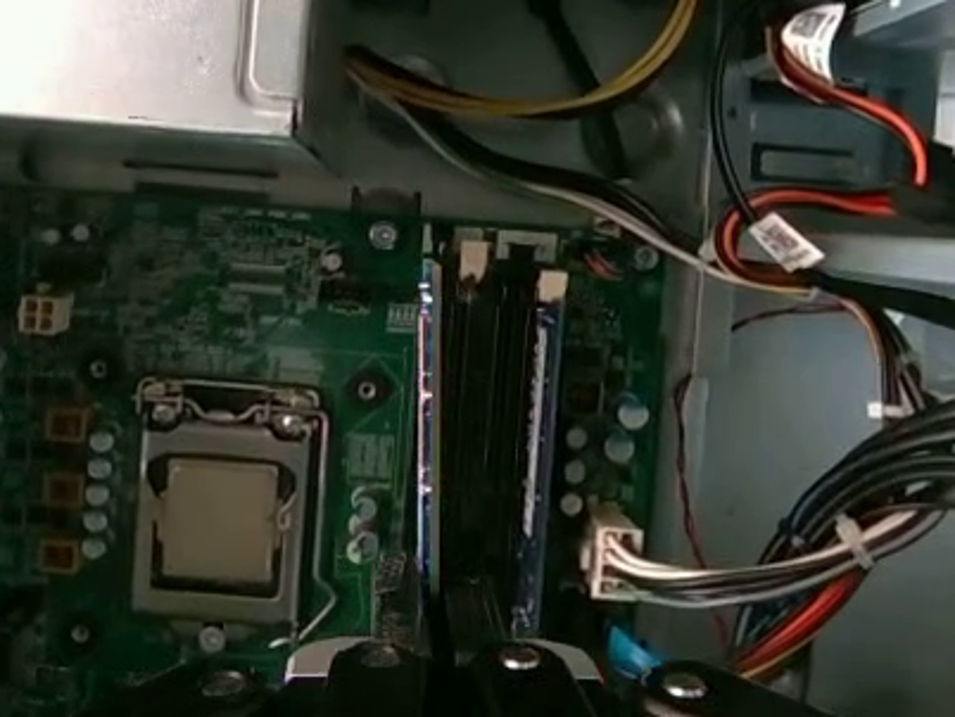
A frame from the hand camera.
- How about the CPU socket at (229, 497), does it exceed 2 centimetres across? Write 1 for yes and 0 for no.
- 1
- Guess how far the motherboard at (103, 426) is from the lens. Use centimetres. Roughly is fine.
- about 26 centimetres
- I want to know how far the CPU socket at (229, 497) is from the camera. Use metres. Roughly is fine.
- about 0.26 metres
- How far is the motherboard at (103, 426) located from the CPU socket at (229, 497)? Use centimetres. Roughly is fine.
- about 4 centimetres
